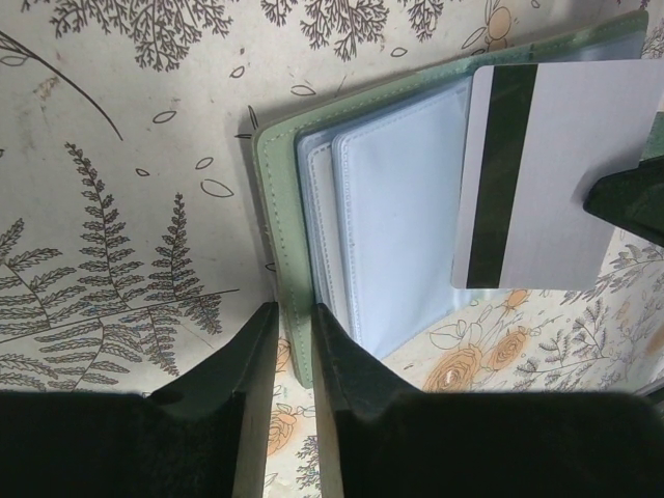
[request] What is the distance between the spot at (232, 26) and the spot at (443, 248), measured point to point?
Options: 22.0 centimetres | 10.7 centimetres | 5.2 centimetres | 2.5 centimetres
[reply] 10.7 centimetres
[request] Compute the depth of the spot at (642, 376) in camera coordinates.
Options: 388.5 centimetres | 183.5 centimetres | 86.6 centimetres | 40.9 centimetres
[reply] 40.9 centimetres
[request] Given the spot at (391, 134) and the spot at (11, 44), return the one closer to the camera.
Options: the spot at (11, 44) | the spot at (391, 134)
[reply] the spot at (11, 44)
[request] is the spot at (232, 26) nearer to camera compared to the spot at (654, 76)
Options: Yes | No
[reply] Yes
